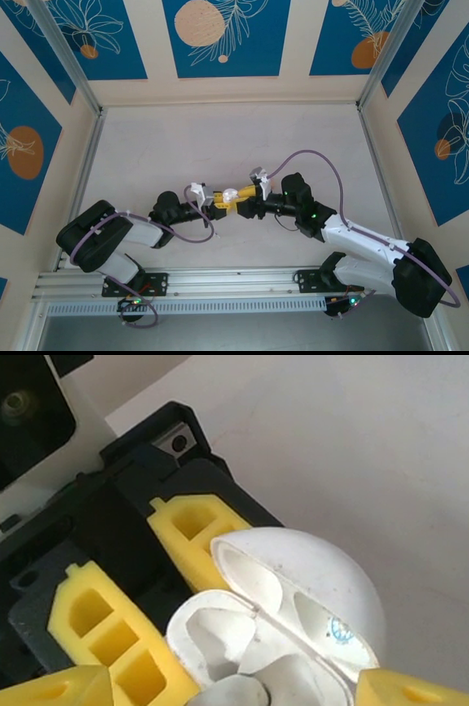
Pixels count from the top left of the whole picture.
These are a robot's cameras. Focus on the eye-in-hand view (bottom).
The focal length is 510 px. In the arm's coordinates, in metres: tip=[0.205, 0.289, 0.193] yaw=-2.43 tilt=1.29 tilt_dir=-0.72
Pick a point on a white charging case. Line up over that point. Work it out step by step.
White charging case: at (297, 696)
Where the gripper would land: (242, 700)
Gap right in the image: about 0.008 m
Gap up in the image: about 0.003 m
Image right, in the arm's axes = (cos(yaw), sin(yaw)) = (cos(-2.43), sin(-2.43)) = (-0.757, -0.653)
Image up, in the arm's axes = (-sin(yaw), cos(yaw)) = (0.653, -0.757)
Move = gap right * image right + gap up * image up = 0.008 * (-0.757, -0.653) + 0.003 * (0.653, -0.757) = (-0.004, -0.007) m
New position = tip + move = (0.205, 0.289) + (-0.004, -0.007) = (0.201, 0.282) m
Distance to move = sqrt((-0.004)^2 + (-0.007)^2) = 0.008 m
Lined up before moving (within 0.02 m)? 0.008 < 0.02, so yes
